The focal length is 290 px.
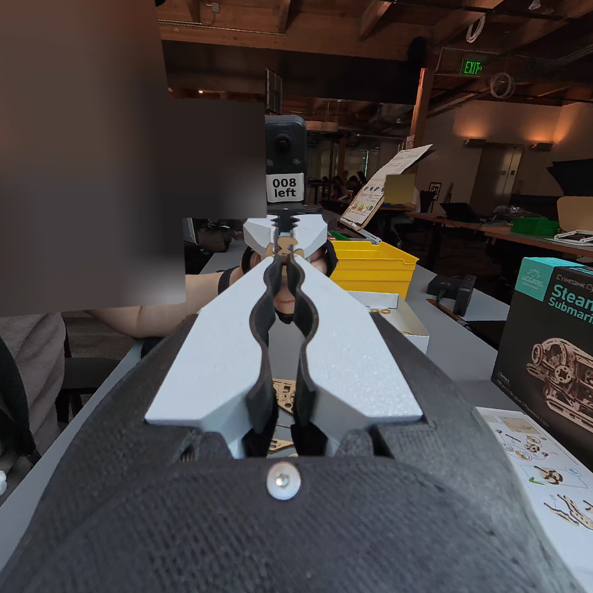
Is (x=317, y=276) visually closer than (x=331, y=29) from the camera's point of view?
Yes

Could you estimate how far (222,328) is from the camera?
0.293 feet

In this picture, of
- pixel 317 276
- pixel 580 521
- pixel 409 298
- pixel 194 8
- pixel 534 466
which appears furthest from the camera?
pixel 194 8

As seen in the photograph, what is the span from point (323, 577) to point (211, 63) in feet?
18.889

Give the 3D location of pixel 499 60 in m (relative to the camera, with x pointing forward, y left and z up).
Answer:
(4.656, -3.387, 3.949)

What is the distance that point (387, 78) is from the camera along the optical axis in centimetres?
456.0

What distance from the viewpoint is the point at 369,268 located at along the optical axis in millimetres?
611

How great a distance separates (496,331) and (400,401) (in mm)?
580

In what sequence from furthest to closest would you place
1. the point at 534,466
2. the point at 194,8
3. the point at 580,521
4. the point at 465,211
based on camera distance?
the point at 194,8 > the point at 465,211 > the point at 534,466 > the point at 580,521

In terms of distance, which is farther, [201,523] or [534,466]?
[534,466]

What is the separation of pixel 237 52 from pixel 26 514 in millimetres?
5660

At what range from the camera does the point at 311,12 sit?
4054 mm

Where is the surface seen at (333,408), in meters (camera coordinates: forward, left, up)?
(0.069, -0.009, -0.026)

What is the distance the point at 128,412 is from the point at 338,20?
19.507ft

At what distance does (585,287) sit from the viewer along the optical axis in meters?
0.274

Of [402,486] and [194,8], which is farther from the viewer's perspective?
[194,8]

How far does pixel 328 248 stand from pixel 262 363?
0.656 feet

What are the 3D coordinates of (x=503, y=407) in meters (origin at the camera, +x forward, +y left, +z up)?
(0.354, -0.245, -0.131)

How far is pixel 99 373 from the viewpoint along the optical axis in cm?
52.8

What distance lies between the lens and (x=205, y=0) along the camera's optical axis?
3.804m

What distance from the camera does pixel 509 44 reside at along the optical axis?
444.1 centimetres

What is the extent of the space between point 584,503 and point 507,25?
6620 mm

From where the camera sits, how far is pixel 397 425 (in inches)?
2.58
